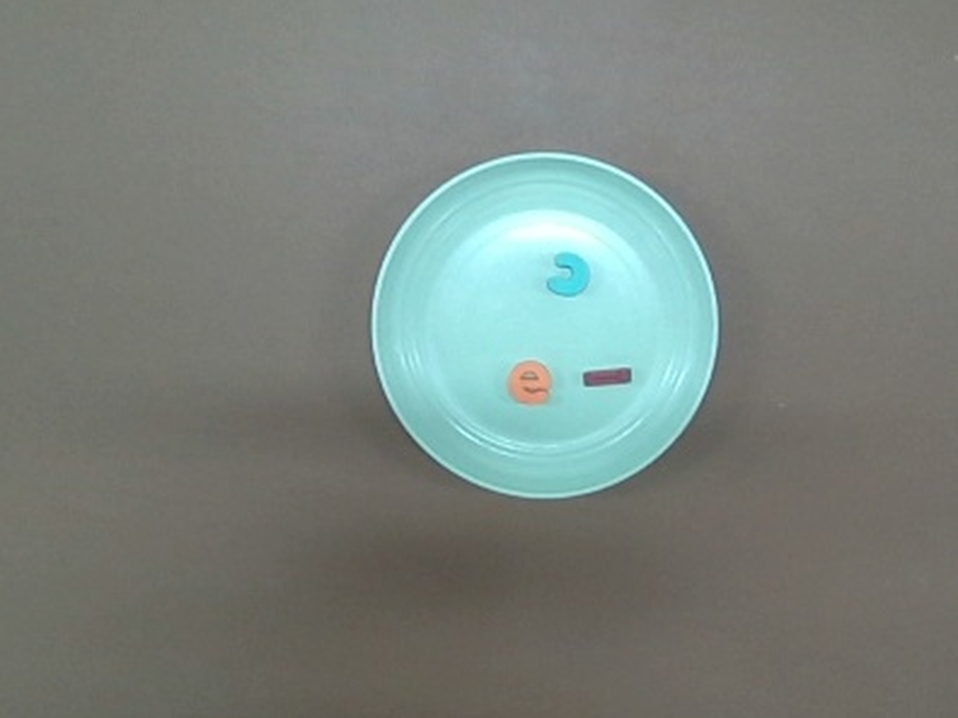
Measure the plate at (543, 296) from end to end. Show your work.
Actual size ≈ 19.6 cm
Edges: (373, 325), (717, 325)
Size in pixels = 717 − 373 = 344 px
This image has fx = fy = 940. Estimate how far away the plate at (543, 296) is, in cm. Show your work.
Depth = focal length × actual size ÷ size in pixels = 940 × 19.6 ÷ 344 = 53.6 cm
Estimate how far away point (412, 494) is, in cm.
57.9
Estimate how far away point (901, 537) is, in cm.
60.2
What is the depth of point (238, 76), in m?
0.522
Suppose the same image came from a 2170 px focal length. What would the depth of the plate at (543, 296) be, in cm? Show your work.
Depth = focal length × actual size ÷ size in pixels = 2170 × 19.6 ÷ 344 = 123.6 cm
